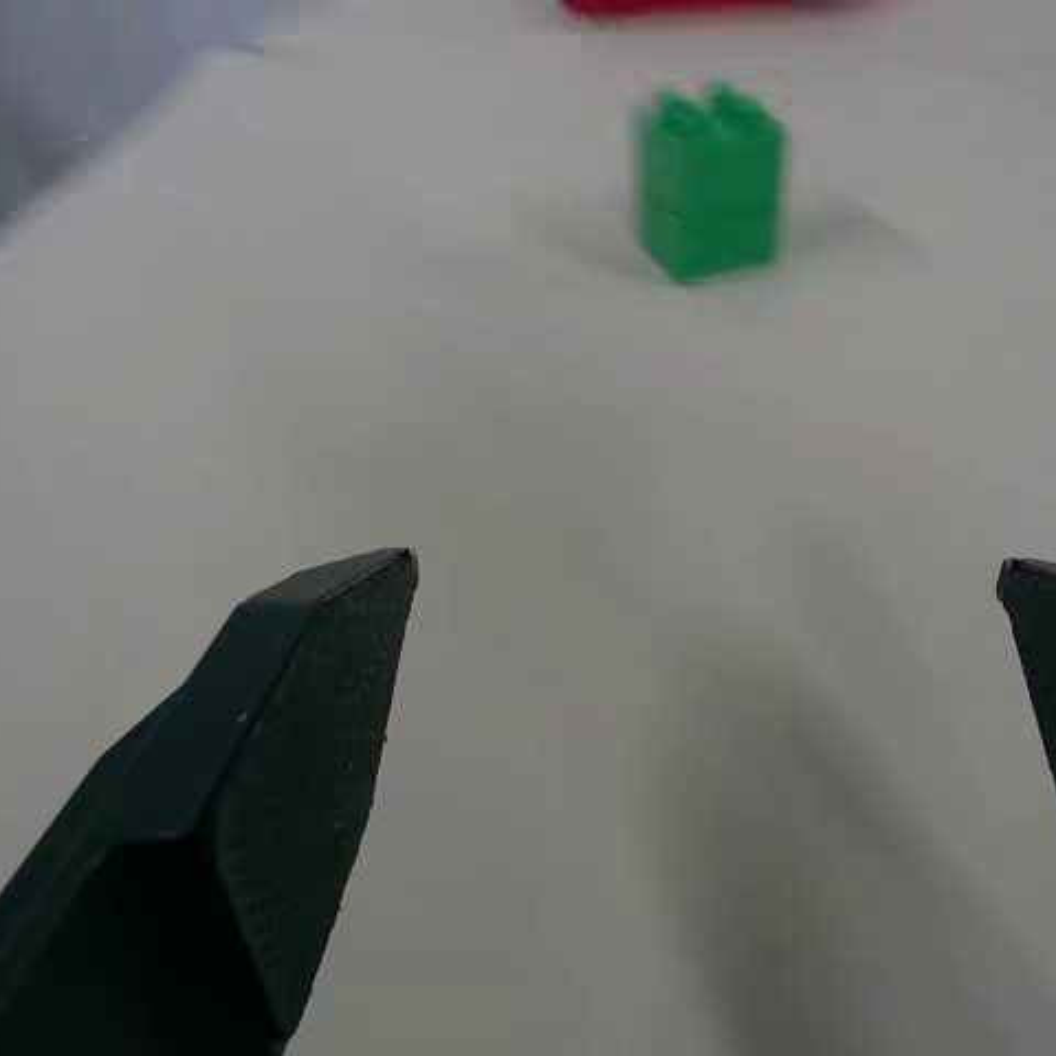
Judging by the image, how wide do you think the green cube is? 0.046 metres.
